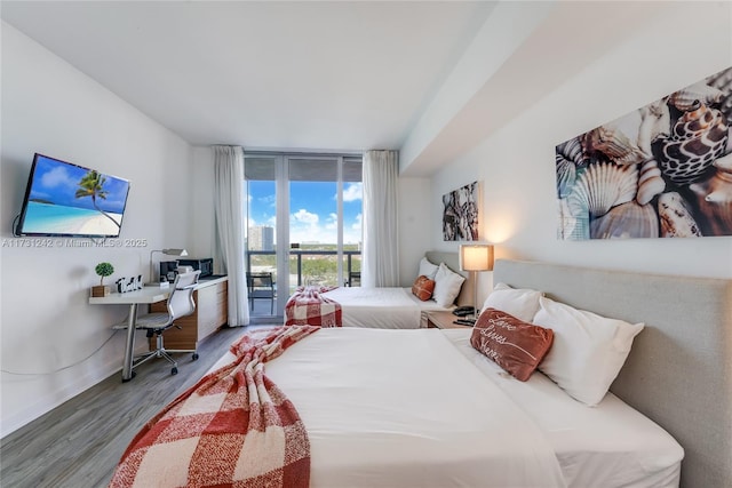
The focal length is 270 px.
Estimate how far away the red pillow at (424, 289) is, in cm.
342.4
